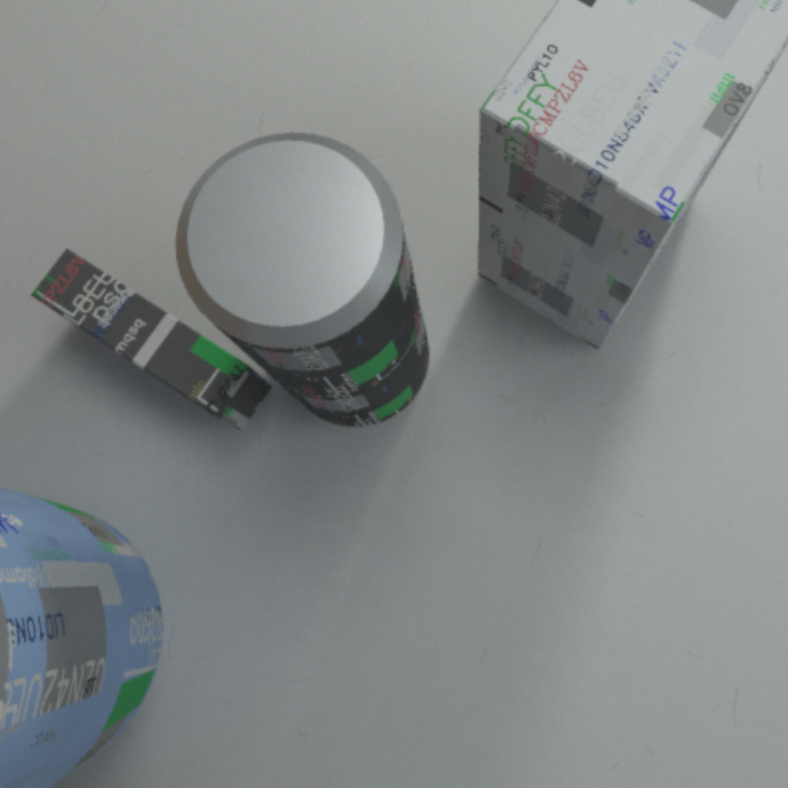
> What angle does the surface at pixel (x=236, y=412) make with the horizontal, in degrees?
Approximately 90°
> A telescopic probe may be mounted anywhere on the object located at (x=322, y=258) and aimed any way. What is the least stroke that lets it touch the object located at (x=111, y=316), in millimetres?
Approximately 6 mm
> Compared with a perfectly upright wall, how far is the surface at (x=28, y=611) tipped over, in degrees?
Approximately 0°
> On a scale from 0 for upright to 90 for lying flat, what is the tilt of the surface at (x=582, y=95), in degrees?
Approximately 90°
